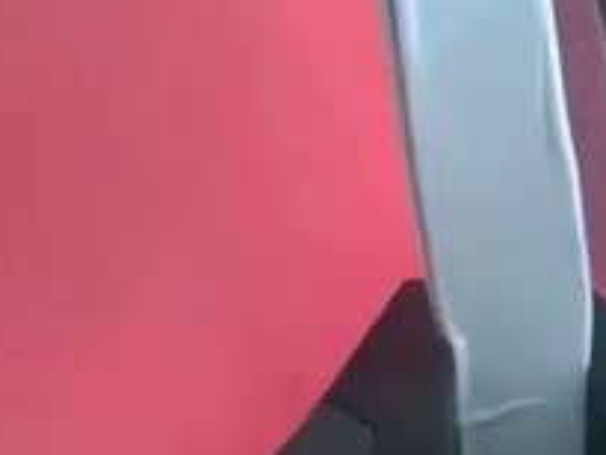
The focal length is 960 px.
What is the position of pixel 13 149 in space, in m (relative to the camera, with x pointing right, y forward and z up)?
(-0.064, 0.221, 0.018)

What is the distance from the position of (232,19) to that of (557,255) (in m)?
0.195

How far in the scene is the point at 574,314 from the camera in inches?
3.16

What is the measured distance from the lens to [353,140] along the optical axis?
292 mm

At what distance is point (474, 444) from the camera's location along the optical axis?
82 mm

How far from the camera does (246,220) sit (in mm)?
265

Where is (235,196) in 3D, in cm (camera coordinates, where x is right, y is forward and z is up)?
(-1.7, 26.3, 0.9)

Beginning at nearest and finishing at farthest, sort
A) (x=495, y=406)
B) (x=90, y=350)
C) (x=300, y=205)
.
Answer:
(x=495, y=406) < (x=90, y=350) < (x=300, y=205)

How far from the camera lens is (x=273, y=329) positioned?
0.271 meters

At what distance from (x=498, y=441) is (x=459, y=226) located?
0.75 inches

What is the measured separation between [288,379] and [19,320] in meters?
0.081

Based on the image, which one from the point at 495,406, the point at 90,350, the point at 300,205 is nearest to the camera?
the point at 495,406

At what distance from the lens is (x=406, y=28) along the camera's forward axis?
7.9 cm

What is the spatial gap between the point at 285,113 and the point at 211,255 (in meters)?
0.047

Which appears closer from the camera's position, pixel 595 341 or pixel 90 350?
pixel 595 341

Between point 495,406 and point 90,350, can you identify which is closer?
point 495,406

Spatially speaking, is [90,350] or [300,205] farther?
[300,205]

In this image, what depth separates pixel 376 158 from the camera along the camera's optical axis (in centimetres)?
29.9

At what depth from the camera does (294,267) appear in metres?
0.277

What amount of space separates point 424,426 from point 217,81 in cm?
19.6

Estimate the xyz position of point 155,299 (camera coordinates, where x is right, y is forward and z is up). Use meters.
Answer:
(-0.036, 0.247, -0.018)

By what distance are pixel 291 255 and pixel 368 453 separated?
0.208 meters

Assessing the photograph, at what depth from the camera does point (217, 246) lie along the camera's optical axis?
0.851 ft
